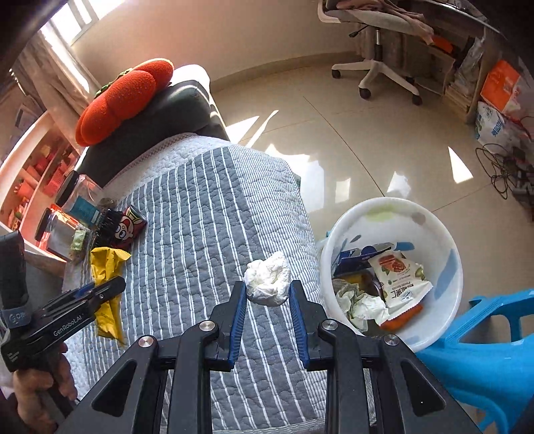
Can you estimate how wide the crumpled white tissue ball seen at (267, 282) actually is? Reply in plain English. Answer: The width of the crumpled white tissue ball seen at (267, 282) is 2.8cm.
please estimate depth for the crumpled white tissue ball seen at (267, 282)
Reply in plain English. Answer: The z-distance from the camera to the crumpled white tissue ball seen at (267, 282) is 12.0cm.
